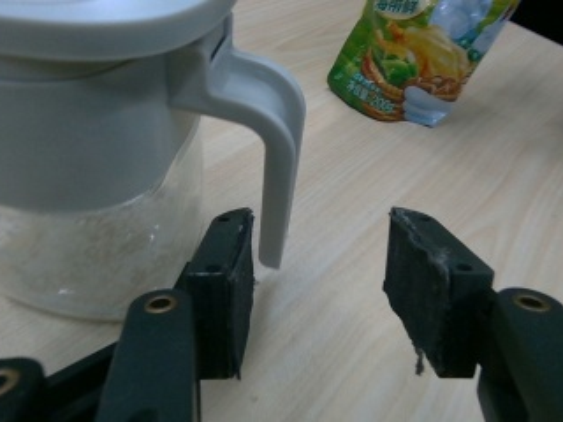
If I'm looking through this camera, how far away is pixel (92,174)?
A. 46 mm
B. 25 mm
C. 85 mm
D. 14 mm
C
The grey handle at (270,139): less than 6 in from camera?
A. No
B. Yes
B
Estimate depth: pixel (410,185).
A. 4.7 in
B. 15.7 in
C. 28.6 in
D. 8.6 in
D
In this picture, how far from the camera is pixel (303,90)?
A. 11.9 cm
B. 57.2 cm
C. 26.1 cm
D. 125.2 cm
C
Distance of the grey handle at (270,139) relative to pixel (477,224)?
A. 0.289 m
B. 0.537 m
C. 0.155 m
C
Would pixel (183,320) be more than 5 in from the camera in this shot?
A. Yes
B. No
B
